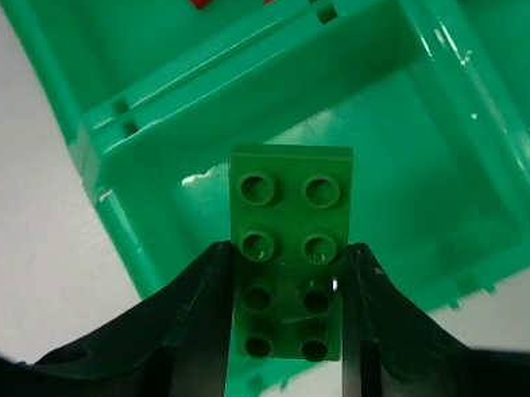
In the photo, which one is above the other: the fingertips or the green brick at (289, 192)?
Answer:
the green brick at (289, 192)
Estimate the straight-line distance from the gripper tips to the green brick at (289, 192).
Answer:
25 mm
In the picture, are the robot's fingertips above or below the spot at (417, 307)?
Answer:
above
